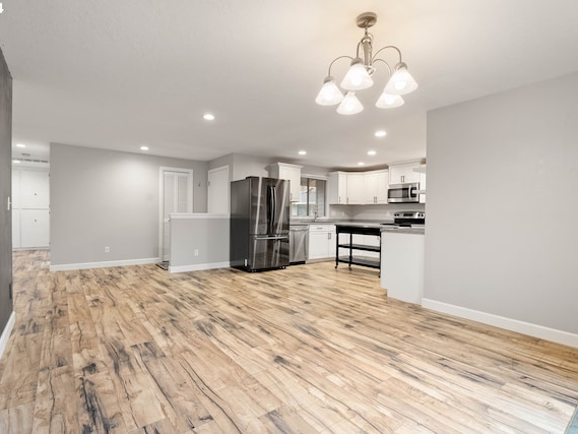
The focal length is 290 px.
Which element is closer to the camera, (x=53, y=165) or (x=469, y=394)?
(x=469, y=394)

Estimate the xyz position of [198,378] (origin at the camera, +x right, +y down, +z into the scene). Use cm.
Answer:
(-60, 107, 194)

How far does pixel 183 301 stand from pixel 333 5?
338 centimetres

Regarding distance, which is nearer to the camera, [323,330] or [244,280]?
[323,330]

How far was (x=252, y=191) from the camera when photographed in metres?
5.58

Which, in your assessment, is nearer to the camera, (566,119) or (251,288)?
(566,119)

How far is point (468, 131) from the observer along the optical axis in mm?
3194

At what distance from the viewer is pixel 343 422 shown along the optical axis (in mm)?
1553

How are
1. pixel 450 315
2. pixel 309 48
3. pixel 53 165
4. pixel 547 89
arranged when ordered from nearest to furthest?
pixel 309 48
pixel 547 89
pixel 450 315
pixel 53 165

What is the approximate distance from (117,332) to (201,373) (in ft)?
3.80

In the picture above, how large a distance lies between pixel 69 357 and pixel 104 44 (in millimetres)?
2362

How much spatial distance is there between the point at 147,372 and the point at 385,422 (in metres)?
1.54

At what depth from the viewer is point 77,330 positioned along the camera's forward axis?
2.67 metres

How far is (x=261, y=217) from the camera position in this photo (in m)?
5.70

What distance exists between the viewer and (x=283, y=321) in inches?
119

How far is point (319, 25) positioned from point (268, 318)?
8.63ft

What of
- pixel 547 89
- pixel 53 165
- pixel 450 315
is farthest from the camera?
pixel 53 165

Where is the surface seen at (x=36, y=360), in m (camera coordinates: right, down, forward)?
(-1.86, 1.05, 2.11)

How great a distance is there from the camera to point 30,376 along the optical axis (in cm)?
190

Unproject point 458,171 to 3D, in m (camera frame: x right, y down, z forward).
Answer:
(1.85, -0.50, 3.27)

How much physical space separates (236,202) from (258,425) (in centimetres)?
481

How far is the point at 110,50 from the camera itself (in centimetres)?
226

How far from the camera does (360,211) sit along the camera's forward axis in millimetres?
8315
